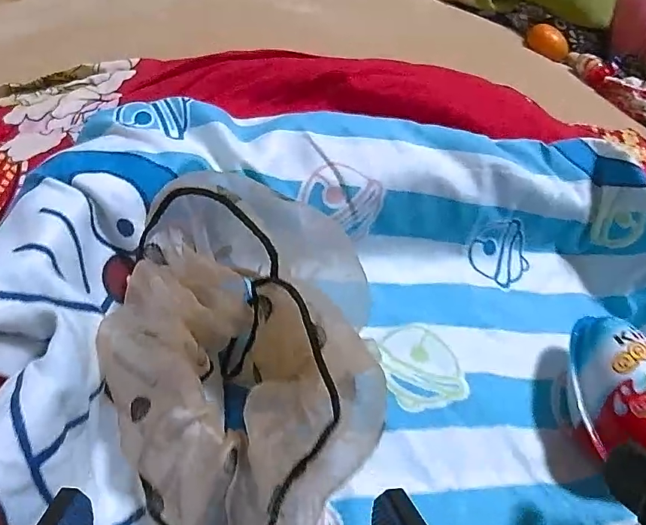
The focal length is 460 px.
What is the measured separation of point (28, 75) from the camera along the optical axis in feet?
1.02

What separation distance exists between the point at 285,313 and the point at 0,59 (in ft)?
1.38

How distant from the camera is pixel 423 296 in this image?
198 mm

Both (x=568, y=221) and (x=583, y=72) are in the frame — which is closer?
(x=568, y=221)

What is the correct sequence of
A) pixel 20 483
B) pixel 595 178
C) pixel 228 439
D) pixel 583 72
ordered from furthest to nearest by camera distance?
1. pixel 583 72
2. pixel 595 178
3. pixel 228 439
4. pixel 20 483

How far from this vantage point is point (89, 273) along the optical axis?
14.9 cm

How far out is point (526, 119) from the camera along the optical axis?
10.66 inches

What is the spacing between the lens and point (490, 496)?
0.475 feet

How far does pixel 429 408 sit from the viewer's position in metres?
0.16

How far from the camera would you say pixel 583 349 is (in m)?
0.17

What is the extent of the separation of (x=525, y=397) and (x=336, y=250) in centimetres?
10.4

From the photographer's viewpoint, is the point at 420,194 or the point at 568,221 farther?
the point at 568,221

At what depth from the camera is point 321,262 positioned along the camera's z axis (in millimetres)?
135

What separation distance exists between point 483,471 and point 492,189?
12.0 centimetres

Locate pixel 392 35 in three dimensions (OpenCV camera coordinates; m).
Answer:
(0.084, -0.251, 0.465)

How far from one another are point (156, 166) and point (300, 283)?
0.257ft

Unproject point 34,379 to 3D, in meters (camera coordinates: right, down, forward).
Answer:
(-0.071, 0.026, 0.096)

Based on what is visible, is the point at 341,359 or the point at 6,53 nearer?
the point at 341,359

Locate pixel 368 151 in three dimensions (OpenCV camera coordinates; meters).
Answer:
(0.020, -0.047, 0.190)

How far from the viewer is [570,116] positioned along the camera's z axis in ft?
1.43

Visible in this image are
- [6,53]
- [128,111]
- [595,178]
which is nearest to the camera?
[128,111]

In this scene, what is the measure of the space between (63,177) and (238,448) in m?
0.12

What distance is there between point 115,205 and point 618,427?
0.20 metres
